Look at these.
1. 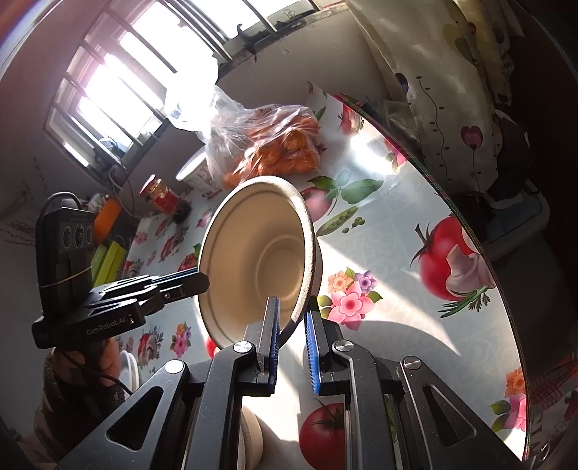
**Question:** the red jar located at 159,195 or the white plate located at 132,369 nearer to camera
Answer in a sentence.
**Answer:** Measured from the camera, the closer of the red jar located at 159,195 and the white plate located at 132,369 is the white plate.

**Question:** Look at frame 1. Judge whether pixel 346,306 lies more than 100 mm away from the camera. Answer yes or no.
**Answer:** yes

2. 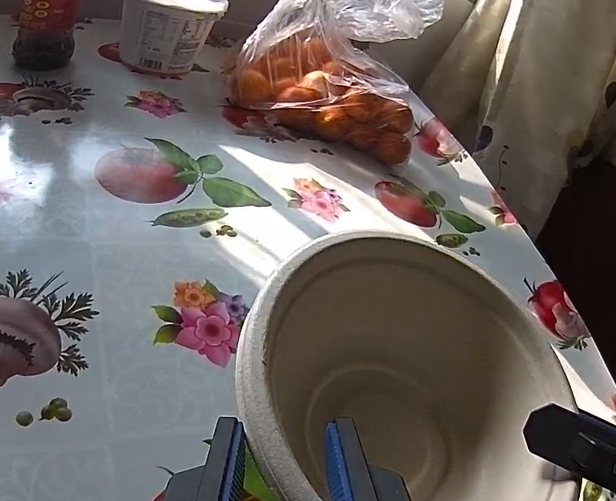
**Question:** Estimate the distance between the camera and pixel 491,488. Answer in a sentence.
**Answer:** From where the picture was taken, pixel 491,488 is about 153 mm away.

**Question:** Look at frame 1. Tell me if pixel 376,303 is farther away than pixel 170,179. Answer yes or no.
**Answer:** no

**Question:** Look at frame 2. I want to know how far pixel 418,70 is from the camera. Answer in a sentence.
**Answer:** Measured from the camera, pixel 418,70 is 829 mm away.

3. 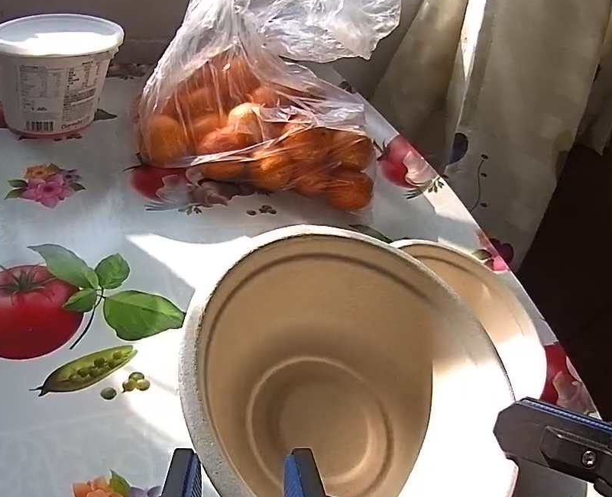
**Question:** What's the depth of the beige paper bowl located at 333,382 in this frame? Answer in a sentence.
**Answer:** The camera's distance to the beige paper bowl located at 333,382 comes out to 188 mm.

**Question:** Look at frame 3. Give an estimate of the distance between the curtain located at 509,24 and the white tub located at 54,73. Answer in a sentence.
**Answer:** The straight-line distance between the curtain located at 509,24 and the white tub located at 54,73 is 488 mm.

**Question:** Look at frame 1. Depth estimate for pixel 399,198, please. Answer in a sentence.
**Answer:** Measured from the camera, pixel 399,198 is 196 mm away.

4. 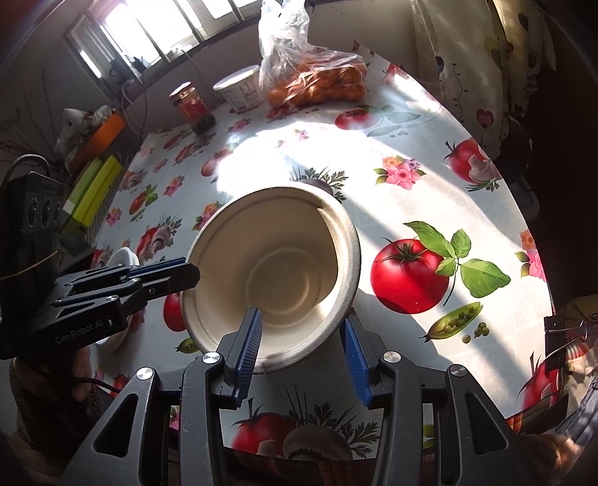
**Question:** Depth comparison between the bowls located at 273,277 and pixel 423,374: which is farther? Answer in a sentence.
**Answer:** Between the bowls located at 273,277 and pixel 423,374, the greater distance from the camera belongs to the bowls located at 273,277.

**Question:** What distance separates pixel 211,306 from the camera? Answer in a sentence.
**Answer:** The z-distance from the camera to pixel 211,306 is 168 mm.

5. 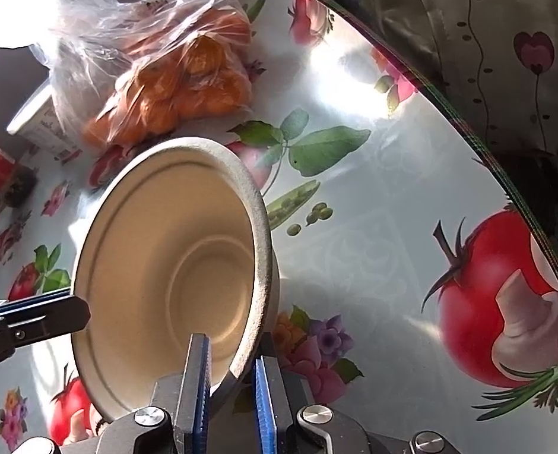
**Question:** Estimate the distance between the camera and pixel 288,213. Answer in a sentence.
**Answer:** In camera coordinates, pixel 288,213 has a depth of 199 mm.

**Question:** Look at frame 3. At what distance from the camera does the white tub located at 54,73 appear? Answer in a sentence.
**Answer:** Looking through the camera, the white tub located at 54,73 is about 315 mm away.

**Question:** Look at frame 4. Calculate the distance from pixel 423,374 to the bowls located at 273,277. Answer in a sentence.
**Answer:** The vector from pixel 423,374 to the bowls located at 273,277 has a length of 137 mm.

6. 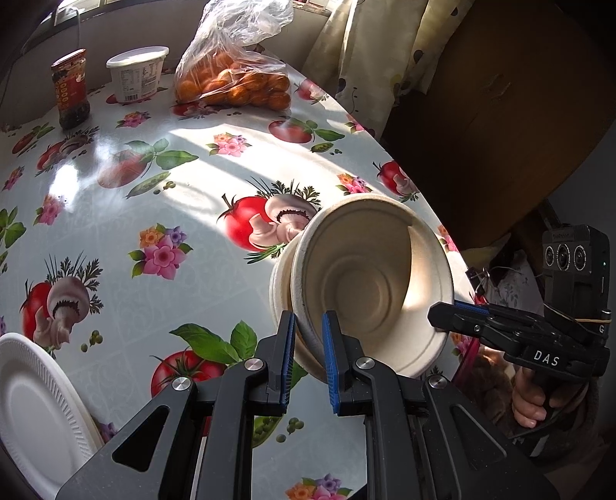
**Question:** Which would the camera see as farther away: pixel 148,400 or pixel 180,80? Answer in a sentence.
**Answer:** Given pixel 148,400 and pixel 180,80, the farther one from the lens is pixel 180,80.

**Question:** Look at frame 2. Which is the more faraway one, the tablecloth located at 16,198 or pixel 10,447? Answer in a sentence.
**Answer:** Between pixel 10,447 and the tablecloth located at 16,198, the one that lies farther from the camera is the tablecloth located at 16,198.

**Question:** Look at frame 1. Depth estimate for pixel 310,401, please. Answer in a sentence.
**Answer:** The estimated depth of pixel 310,401 from the camera is 147 mm.

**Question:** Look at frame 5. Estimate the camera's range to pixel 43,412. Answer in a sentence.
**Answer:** The distance between the lens and pixel 43,412 is 200 mm.

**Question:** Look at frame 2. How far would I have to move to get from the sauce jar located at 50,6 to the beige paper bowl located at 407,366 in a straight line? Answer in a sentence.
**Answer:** The real-world distance between the sauce jar located at 50,6 and the beige paper bowl located at 407,366 is approximately 431 mm.

